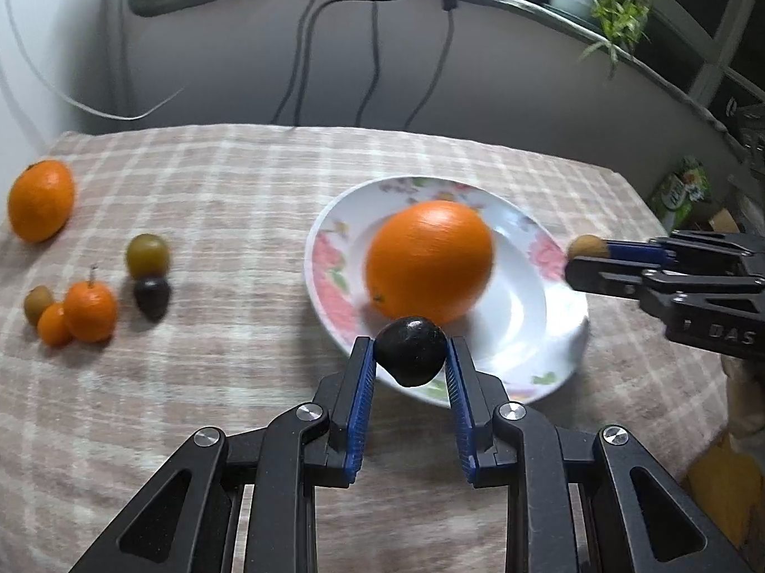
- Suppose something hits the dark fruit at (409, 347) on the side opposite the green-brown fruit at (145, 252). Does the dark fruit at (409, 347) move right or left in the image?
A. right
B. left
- B.
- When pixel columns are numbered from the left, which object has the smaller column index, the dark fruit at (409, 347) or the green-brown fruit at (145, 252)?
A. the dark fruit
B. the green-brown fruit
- B.
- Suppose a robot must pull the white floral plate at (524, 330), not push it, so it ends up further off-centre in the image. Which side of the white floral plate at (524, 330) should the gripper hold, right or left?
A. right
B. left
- A.
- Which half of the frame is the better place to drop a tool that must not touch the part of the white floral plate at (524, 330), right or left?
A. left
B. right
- A.
